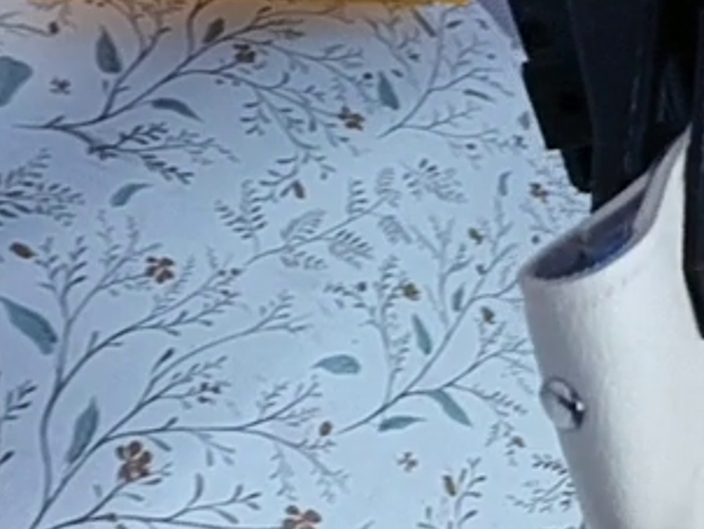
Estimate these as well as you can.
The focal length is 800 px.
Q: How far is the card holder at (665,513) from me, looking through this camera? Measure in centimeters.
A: 9.8 cm, roughly.
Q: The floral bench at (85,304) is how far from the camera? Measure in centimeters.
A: Roughly 31.0 cm.
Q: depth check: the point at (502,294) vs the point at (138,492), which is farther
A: The point at (502,294).
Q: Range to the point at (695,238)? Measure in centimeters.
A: Somewhere near 10.9 cm.
